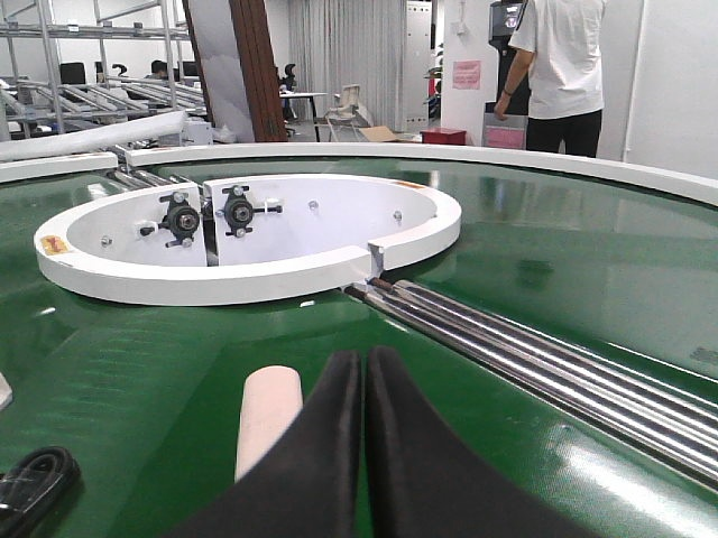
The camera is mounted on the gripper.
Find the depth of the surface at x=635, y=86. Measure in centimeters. 321.1 centimeters.
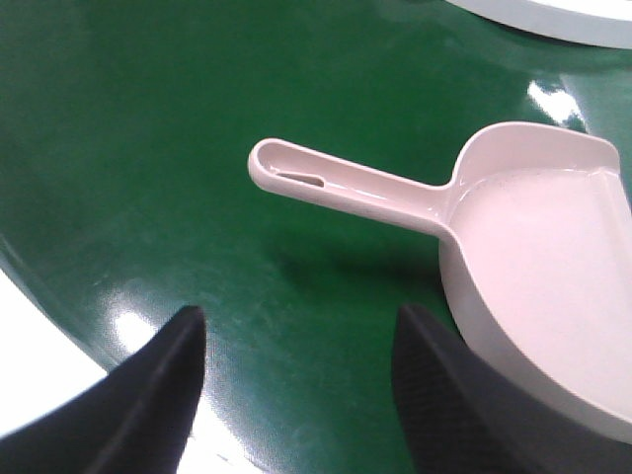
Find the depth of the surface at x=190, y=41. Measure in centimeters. 47.2 centimeters.
